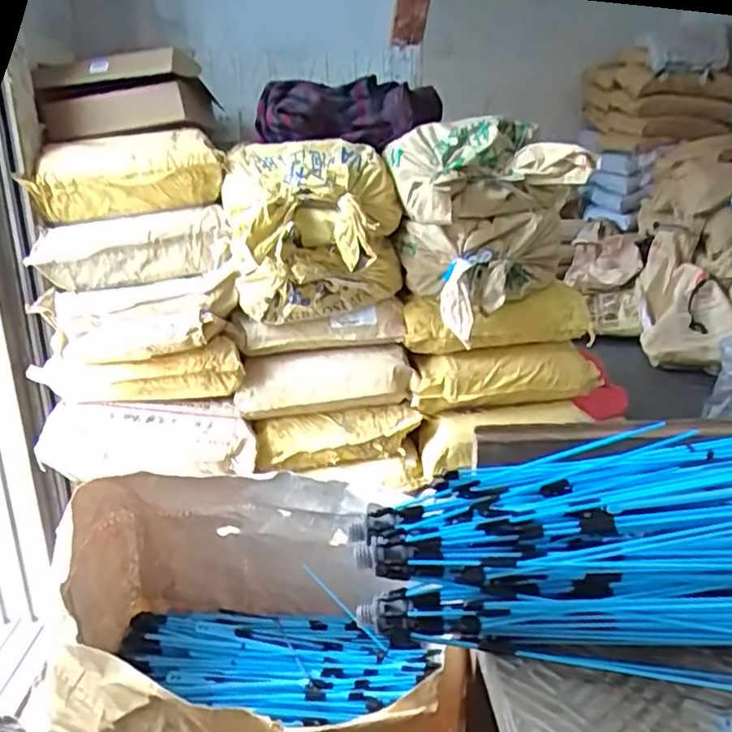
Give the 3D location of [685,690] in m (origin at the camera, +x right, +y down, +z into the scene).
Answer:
(0.185, 0.187, 0.366)

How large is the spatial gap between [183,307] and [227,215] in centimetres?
20.9

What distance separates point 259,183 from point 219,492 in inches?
28.73

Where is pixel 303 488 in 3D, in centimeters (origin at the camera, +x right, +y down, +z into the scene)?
(-7.3, 14.4, 74.5)

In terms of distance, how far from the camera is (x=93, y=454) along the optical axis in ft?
4.493

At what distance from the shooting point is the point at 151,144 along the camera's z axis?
1.261 metres

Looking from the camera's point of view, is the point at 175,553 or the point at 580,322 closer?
the point at 175,553

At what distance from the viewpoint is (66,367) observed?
4.326ft

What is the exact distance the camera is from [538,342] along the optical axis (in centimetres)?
142.3

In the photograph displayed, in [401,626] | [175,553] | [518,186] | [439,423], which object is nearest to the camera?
[401,626]

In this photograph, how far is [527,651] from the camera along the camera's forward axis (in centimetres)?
39.3

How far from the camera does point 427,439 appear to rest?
4.990ft

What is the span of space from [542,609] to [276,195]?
1034 mm

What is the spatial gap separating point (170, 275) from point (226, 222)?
16.0 cm

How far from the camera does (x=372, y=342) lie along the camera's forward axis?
1.398m

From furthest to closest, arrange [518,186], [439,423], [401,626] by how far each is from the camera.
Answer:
[439,423], [518,186], [401,626]

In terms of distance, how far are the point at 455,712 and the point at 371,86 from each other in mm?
1271

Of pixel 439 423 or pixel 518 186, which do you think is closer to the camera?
pixel 518 186

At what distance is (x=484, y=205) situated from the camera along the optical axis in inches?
50.33

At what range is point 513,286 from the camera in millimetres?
1407

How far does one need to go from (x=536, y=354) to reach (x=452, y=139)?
1.672ft

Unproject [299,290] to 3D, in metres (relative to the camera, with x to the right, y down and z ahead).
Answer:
(-0.137, -0.157, 1.312)
